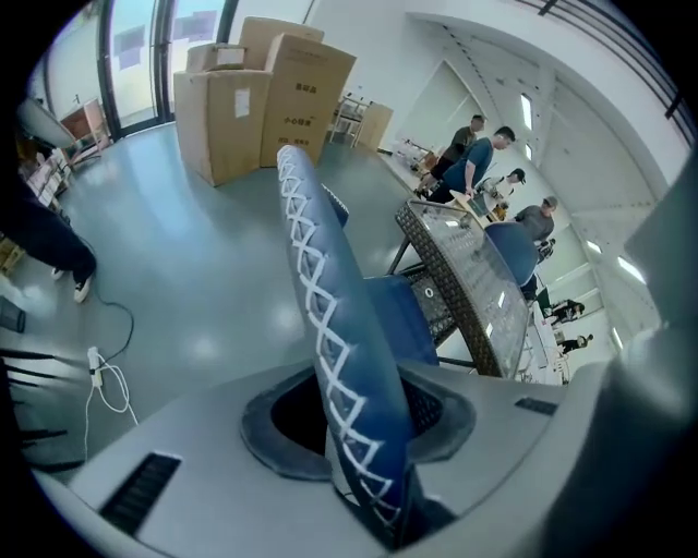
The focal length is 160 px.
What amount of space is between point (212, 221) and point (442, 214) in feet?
4.134

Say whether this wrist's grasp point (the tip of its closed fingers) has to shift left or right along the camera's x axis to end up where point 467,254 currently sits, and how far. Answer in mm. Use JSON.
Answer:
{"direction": "right", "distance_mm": 379}

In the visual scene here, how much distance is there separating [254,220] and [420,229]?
1025 millimetres

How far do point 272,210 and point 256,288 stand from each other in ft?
1.977

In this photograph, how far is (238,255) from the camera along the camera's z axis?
828mm

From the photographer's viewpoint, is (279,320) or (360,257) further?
(360,257)

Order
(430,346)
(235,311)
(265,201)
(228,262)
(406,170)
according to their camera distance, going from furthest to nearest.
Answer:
1. (406,170)
2. (265,201)
3. (228,262)
4. (235,311)
5. (430,346)

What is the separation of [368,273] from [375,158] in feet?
7.864

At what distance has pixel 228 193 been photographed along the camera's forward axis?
974 mm

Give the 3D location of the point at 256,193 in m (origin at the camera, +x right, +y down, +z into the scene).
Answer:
(-0.721, -0.647, 1.080)

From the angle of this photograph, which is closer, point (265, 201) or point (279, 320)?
point (279, 320)

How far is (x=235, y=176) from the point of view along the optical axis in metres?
1.038

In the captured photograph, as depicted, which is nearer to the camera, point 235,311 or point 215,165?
point 235,311

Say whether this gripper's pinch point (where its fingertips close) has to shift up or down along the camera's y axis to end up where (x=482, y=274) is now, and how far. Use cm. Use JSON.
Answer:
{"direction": "up", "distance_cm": 6.7}

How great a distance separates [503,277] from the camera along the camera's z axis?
0.583m

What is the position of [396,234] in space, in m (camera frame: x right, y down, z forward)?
(0.436, -0.419, 1.539)

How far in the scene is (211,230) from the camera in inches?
32.03

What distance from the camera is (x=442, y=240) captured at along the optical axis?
0.441m

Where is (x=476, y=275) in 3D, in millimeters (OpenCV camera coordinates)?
(389, -9, 444)

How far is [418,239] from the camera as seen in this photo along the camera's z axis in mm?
448

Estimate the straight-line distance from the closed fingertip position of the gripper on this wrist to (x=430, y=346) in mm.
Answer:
543

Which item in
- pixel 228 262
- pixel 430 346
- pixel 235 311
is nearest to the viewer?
pixel 430 346

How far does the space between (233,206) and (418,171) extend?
4.253 meters

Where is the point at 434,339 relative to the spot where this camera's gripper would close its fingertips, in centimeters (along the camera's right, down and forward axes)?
(38.2, 23.6, 59.1)

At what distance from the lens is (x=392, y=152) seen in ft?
11.177

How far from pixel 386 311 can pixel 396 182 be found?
2.389 m

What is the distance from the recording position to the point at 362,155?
2.271m
